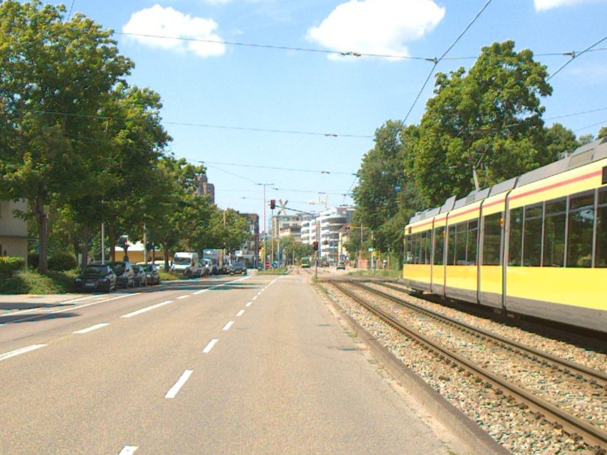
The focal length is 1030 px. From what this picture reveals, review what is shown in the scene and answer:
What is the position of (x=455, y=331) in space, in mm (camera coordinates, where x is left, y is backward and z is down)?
(-3500, -23793, 2286)

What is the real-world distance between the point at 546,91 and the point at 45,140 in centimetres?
3824

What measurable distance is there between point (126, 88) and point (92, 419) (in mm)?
48285

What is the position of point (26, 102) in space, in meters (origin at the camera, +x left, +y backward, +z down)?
(15.38, -56.84, -6.64)

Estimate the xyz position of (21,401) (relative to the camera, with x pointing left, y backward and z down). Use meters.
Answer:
(3.08, -11.09, 1.81)

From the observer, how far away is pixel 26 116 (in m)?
57.6

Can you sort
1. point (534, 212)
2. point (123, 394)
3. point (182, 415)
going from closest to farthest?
1. point (182, 415)
2. point (123, 394)
3. point (534, 212)

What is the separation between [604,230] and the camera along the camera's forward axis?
660 inches

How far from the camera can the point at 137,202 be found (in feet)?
241

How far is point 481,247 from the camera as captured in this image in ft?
90.8

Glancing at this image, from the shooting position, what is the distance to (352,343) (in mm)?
20366

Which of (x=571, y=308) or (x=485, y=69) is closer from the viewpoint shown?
(x=571, y=308)

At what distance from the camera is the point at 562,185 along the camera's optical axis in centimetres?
1977

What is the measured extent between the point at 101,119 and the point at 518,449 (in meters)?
60.0

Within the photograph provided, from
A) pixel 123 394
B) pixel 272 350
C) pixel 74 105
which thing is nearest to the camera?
pixel 123 394

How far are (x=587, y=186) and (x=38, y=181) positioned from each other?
1598 inches

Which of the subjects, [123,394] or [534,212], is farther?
[534,212]

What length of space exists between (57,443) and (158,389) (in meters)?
3.78

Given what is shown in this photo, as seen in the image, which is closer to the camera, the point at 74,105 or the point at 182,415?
the point at 182,415

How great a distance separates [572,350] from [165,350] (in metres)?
7.11

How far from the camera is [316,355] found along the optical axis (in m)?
17.5

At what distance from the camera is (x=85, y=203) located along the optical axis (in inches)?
2529

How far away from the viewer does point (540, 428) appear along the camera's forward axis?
9.66m
